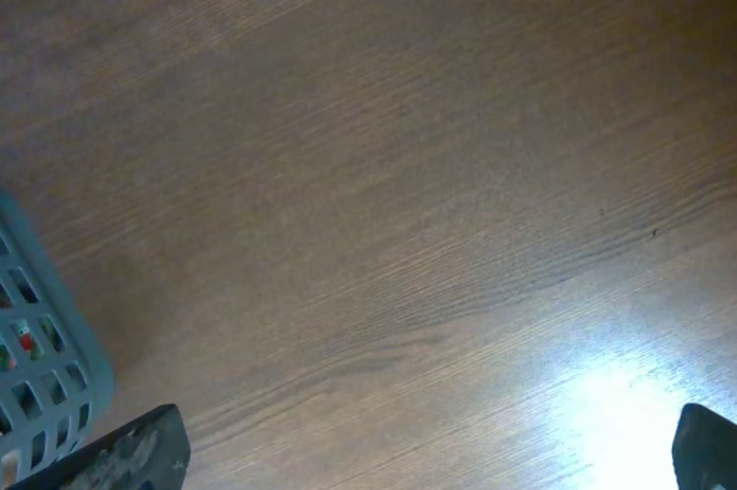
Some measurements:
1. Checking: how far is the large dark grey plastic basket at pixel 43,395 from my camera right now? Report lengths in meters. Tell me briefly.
It's 0.277 metres away.
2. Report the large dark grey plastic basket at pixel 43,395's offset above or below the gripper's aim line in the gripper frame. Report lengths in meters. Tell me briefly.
Move 0.119 metres down.
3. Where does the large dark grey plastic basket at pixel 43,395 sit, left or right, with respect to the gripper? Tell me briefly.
Easy: left.
